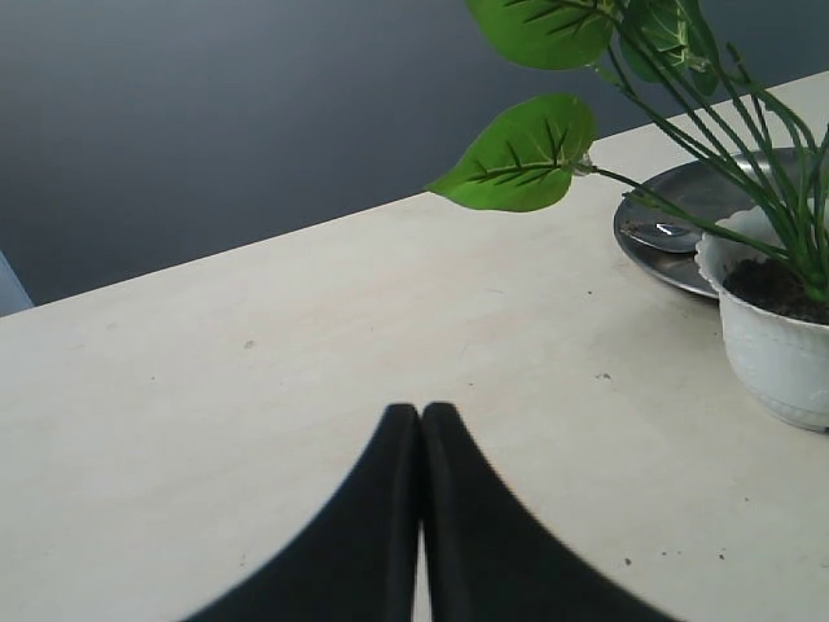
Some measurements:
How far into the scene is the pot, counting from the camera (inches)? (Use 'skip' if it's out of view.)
~13.0 inches.
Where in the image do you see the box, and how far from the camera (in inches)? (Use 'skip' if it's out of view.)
skip
